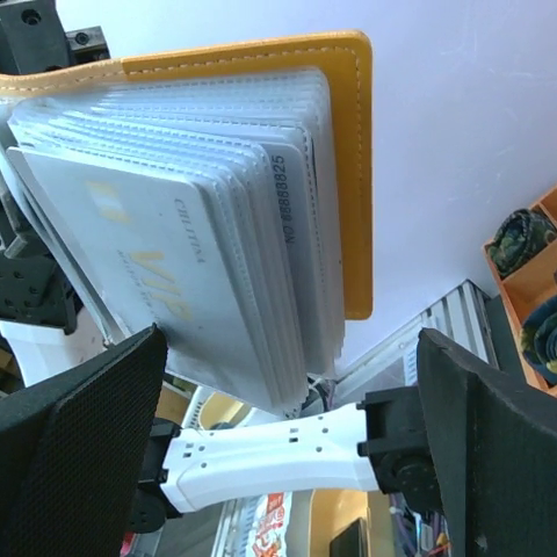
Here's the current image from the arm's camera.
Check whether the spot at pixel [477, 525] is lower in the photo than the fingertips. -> yes
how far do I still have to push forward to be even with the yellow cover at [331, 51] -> 3.2 centimeters
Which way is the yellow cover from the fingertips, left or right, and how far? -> right by 1.0 centimeters
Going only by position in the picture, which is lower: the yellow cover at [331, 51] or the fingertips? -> the fingertips
